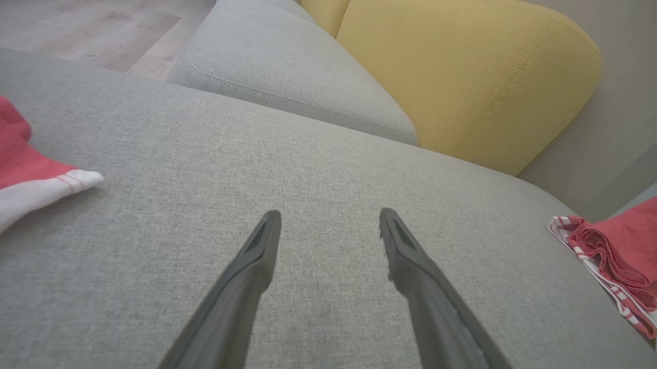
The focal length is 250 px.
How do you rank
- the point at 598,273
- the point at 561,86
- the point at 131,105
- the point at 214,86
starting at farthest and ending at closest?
the point at 561,86 > the point at 214,86 > the point at 598,273 > the point at 131,105

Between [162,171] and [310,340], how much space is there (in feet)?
0.458

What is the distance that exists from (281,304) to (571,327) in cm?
24.8

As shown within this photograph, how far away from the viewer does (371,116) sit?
1.815 feet

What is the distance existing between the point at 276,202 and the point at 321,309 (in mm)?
80

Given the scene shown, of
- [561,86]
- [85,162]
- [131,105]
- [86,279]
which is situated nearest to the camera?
[86,279]

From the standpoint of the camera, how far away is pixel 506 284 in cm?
20.6

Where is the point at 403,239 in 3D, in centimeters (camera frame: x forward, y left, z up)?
(8.6, -2.6, -1.5)

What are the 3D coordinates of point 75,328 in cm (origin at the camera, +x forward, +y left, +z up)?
(9.2, 9.9, -5.2)

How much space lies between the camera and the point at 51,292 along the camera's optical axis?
0.097 metres

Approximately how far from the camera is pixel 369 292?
0.154m

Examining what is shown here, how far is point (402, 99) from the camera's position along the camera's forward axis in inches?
30.40

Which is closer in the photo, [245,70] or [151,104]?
[151,104]

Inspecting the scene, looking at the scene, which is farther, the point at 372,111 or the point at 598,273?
the point at 372,111

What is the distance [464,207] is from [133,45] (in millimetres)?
1547

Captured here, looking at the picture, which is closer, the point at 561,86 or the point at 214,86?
the point at 214,86

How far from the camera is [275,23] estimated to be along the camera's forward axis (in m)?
0.808

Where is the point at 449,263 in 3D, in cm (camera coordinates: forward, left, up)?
(19.9, -9.7, -5.4)

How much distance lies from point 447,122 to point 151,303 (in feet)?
2.201

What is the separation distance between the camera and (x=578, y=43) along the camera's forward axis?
1.587ft

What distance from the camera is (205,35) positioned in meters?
0.529

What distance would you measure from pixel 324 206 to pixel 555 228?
35.3 centimetres

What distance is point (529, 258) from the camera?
0.254 meters
